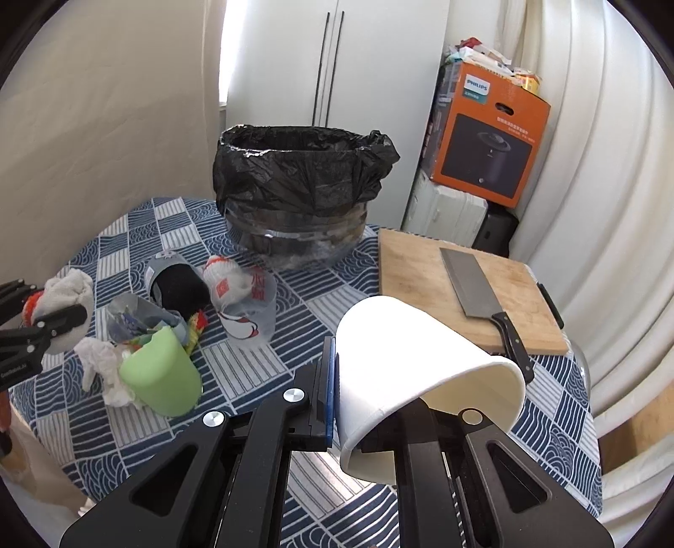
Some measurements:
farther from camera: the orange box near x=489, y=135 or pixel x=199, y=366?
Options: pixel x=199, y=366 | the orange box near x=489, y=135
the orange box near x=489, y=135
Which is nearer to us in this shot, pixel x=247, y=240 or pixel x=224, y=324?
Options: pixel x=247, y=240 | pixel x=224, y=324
pixel x=224, y=324
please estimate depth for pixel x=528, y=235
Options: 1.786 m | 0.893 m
0.893 m
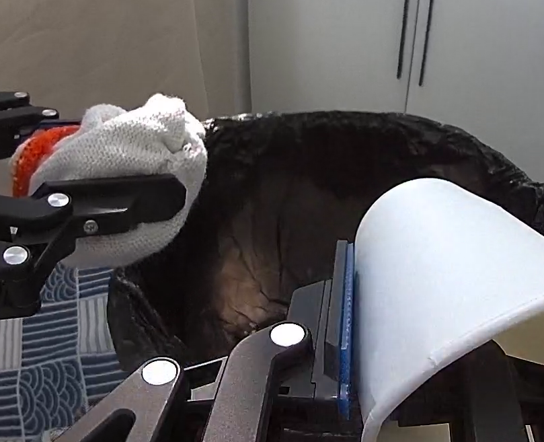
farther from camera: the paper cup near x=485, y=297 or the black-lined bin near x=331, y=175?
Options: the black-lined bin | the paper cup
the black-lined bin
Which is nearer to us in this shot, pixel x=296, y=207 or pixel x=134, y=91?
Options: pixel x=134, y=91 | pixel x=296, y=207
pixel x=296, y=207
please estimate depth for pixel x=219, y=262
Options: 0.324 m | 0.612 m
0.324 m
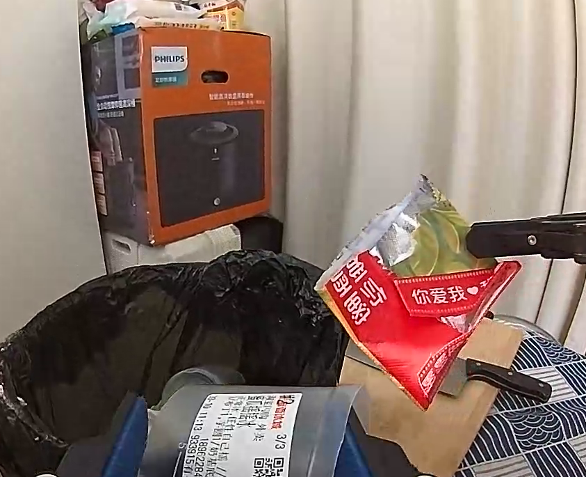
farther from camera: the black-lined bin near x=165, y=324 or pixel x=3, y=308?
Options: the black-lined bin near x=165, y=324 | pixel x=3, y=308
pixel x=3, y=308
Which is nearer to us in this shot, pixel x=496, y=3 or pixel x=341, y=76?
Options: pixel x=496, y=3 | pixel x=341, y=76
pixel x=496, y=3
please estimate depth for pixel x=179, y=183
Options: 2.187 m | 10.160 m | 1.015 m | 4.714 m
1.015 m
